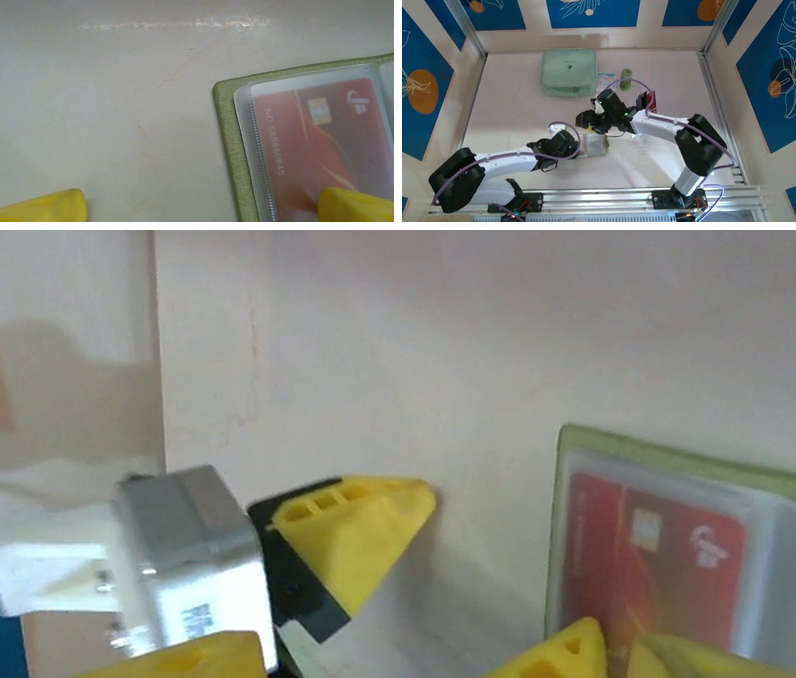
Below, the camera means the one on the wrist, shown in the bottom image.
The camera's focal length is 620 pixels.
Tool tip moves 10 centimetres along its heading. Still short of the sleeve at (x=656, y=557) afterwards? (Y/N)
N
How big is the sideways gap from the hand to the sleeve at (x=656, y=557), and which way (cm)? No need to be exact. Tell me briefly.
To be in line with the sleeve at (x=656, y=557), the fingertips should slide 6 centimetres right.
